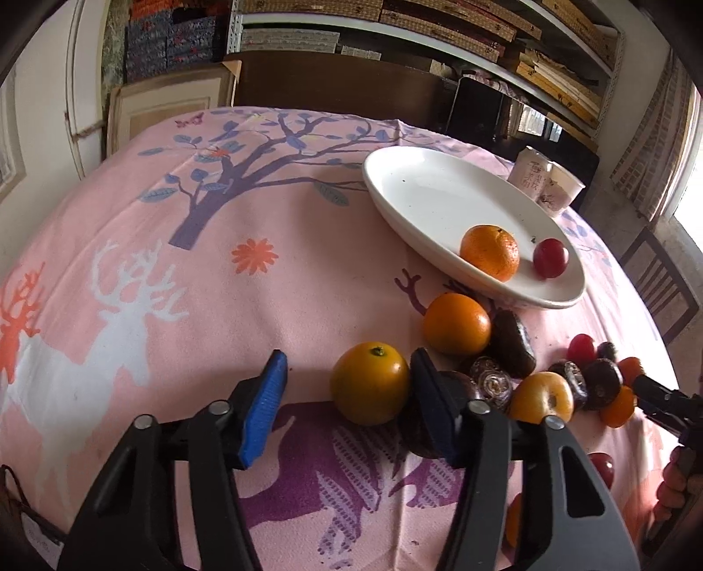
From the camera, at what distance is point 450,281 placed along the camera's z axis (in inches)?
7.68

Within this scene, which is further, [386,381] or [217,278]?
[217,278]

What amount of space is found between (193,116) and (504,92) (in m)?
1.234

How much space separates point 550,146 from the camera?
2.914 ft

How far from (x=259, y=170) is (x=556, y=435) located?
1.005ft

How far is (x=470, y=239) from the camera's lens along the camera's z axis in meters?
0.173

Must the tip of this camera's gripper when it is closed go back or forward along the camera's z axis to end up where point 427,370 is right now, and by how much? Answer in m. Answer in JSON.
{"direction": "back", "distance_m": 0.033}

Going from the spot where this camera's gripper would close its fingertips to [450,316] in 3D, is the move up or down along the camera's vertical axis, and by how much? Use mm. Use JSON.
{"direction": "up", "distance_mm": 21}

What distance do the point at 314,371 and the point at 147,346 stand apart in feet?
0.315

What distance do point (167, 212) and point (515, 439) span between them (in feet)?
0.883

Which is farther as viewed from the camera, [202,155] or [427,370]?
[202,155]

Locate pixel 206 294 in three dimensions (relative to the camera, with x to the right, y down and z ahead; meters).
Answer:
(-0.086, 0.003, 0.149)

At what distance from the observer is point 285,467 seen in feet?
0.324

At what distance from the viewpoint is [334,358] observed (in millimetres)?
140

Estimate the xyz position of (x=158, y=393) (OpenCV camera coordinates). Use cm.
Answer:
(-9.5, 5.3, 10.4)

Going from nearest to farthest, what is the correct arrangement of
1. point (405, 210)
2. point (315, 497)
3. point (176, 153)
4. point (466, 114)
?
point (315, 497) < point (405, 210) < point (176, 153) < point (466, 114)

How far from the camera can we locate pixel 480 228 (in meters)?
0.172

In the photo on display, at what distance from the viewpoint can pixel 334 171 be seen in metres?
0.283

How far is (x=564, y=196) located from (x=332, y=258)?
41.8 centimetres

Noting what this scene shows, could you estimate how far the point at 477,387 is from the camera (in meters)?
0.112

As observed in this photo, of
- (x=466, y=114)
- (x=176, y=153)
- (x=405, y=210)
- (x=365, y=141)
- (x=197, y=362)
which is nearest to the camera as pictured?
(x=197, y=362)

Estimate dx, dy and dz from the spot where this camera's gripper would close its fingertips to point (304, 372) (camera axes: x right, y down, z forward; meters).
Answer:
(-0.022, 0.007, 0.001)

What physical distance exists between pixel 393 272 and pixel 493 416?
13.4 centimetres

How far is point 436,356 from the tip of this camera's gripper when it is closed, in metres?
0.056

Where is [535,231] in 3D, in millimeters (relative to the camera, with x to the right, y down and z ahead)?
(236, -73, 276)

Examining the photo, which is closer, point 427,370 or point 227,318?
point 427,370

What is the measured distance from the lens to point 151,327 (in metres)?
0.125
